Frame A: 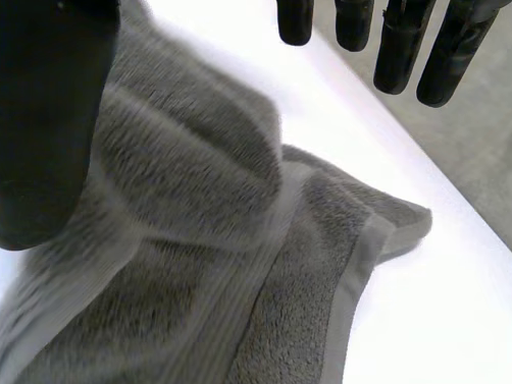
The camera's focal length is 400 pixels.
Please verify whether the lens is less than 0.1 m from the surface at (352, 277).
No.
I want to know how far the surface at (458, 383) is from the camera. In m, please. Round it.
About 0.29 m.
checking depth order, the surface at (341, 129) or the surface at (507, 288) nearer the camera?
The surface at (507, 288).
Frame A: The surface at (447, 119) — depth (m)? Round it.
About 0.65 m.
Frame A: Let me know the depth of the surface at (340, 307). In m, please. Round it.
About 0.26 m.
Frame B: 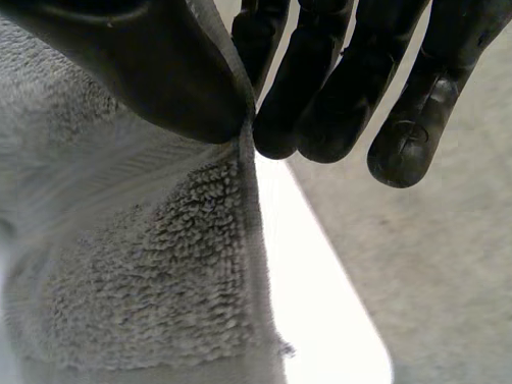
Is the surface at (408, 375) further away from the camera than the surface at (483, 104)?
Yes.
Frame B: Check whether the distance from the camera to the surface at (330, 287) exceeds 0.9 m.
No.
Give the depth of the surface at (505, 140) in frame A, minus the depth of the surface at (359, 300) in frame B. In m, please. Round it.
-0.11 m.
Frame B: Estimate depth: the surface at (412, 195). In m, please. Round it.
About 0.63 m.
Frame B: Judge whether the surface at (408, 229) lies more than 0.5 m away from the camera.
Yes.
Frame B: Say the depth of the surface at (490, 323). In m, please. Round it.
About 0.60 m.
